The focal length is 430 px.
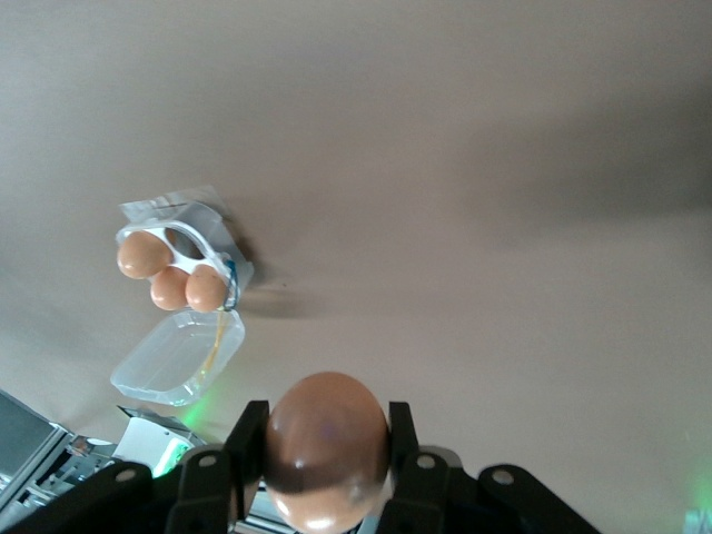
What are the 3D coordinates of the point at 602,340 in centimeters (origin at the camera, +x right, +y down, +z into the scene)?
(19.0, 5.6, 33.2)

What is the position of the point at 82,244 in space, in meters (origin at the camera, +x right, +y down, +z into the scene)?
(-0.322, -0.029, 0.499)

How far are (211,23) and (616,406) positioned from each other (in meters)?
0.437

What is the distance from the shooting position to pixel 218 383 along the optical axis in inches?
25.68

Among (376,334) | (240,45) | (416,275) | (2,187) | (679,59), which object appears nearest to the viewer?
(679,59)

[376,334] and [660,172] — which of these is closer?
[660,172]

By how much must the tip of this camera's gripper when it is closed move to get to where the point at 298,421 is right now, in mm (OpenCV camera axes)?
(-8, -12, -30)

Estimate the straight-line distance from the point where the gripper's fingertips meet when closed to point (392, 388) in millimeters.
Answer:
339

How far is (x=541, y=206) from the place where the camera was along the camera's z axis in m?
0.271

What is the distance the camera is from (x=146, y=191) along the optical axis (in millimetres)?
393

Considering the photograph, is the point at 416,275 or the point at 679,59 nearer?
the point at 679,59

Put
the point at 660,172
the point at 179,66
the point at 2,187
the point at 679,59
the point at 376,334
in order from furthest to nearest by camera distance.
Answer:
the point at 2,187 > the point at 376,334 > the point at 179,66 > the point at 660,172 > the point at 679,59

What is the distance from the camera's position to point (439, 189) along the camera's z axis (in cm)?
28.8

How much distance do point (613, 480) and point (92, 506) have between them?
0.534 m

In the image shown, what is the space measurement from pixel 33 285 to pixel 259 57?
1.910 feet

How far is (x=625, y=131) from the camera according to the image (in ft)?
0.739

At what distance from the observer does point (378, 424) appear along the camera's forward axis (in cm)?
14.0

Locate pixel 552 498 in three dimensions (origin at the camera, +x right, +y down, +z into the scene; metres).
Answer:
(0.045, 0.054, 0.099)

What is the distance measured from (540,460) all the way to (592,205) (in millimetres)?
354

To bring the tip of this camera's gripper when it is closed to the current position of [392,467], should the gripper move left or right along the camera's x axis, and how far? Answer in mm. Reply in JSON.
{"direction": "right", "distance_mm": 21}

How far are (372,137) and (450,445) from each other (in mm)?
419

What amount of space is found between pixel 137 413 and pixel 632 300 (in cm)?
97.2

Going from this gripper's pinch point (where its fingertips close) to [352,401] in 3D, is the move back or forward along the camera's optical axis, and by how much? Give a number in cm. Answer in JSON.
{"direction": "back", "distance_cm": 2.6}

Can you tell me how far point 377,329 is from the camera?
1.383ft

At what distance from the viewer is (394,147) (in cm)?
27.8

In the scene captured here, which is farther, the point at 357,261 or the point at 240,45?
the point at 357,261

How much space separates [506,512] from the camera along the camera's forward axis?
97 millimetres
